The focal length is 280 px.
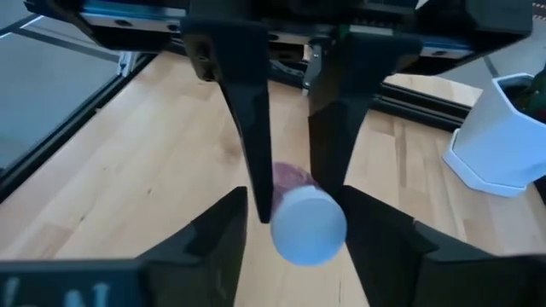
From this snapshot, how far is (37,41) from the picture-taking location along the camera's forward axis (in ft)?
6.170

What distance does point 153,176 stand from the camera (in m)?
0.365

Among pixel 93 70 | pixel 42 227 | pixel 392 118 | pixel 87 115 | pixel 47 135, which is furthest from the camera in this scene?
pixel 93 70

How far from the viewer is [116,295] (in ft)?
0.117

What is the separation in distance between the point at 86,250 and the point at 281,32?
0.313 m

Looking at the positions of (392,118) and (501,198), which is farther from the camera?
(392,118)

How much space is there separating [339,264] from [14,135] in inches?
67.82

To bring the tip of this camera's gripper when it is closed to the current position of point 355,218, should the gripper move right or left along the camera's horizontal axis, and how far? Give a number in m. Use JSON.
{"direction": "right", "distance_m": 0.019}

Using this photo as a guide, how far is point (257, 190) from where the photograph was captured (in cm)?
10.8

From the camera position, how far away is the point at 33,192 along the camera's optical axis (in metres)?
0.327

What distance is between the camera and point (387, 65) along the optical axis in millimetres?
102

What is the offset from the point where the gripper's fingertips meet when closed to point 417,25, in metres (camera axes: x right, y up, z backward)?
(0.053, 0.074, -0.009)

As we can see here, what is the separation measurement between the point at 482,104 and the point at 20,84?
2160 mm

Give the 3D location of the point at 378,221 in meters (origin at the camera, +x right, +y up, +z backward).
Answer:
(0.031, -0.020, -0.081)

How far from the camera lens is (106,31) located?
0.123 meters

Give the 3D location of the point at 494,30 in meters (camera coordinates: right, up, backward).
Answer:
(0.082, 0.045, -0.100)

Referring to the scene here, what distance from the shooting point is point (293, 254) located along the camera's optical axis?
9.5 cm

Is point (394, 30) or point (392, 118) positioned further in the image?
point (392, 118)

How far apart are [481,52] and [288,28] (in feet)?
0.286

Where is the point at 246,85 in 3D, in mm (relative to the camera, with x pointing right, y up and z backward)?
(-9, 24, -101)

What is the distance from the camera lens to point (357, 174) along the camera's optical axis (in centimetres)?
42.0

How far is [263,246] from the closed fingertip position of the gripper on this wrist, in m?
0.238

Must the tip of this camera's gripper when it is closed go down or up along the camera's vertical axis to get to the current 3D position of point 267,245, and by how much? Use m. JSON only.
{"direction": "down", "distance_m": 0.092}

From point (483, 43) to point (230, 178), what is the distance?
314mm

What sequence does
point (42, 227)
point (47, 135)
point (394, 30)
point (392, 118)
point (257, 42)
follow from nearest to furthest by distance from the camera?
point (257, 42), point (394, 30), point (42, 227), point (47, 135), point (392, 118)

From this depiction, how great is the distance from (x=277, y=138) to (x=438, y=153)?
284 mm

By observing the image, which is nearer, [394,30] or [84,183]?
[394,30]
